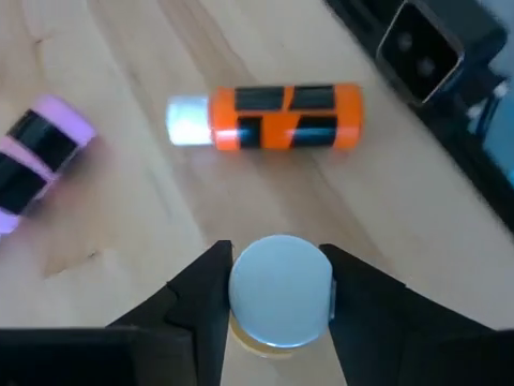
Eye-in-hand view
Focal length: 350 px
in the frame, does the pink bottle seen at (x=11, y=178) sit left or right of the orange bottle seen at (x=285, y=117)? Format: JSON -> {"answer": "left"}
Would the robot find the orange bottle seen at (x=285, y=117) too wide for its fingers, which open to 5 cm? Format: JSON -> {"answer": false}
Which way, up or down in the image, would the orange bottle seen at (x=285, y=117) have to slide to end up at the pink bottle seen at (x=11, y=178)? Format: JSON -> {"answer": "down"}
